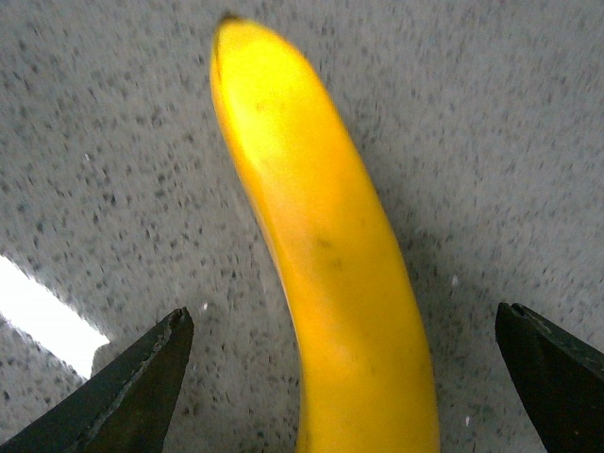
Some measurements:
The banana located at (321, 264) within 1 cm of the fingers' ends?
No.
